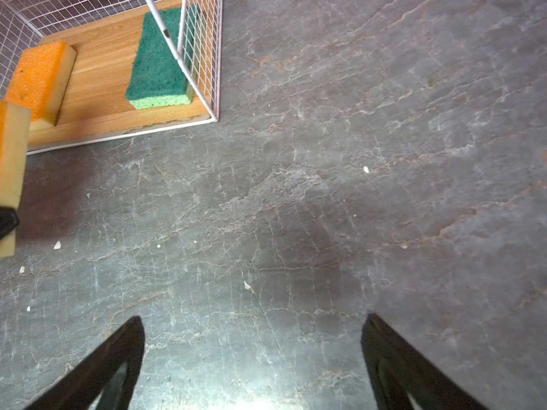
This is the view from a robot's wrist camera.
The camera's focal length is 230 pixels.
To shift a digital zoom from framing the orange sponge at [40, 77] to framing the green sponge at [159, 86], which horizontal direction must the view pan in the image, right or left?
Right.
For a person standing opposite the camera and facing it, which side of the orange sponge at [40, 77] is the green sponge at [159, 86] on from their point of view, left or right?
Left.
